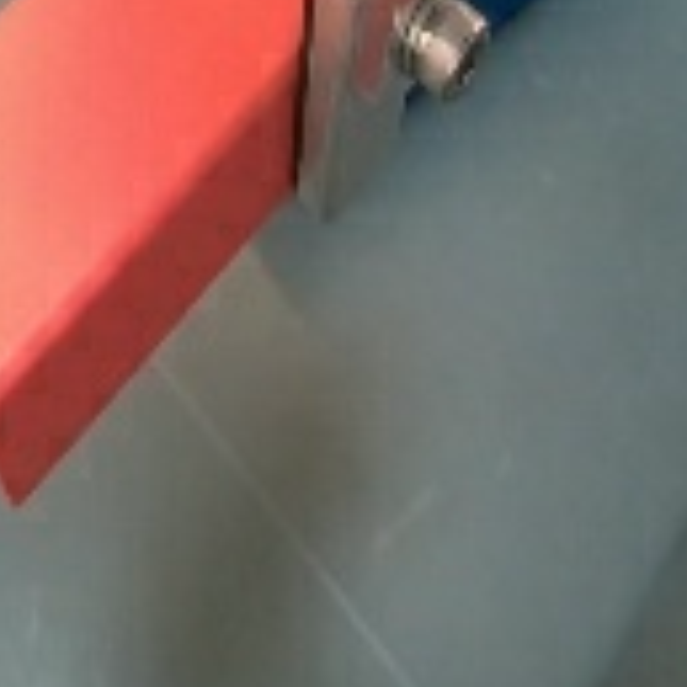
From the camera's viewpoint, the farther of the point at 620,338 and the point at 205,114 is the point at 620,338.
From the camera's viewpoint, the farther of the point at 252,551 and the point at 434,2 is the point at 252,551.
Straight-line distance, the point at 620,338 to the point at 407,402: 8.3cm.
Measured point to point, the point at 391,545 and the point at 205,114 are 18.8cm apart.
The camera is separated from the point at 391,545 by 28.8cm.
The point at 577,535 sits 29.8cm from the camera.
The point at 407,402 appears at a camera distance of 30.7cm.
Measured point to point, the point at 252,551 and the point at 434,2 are 18.9cm apart.
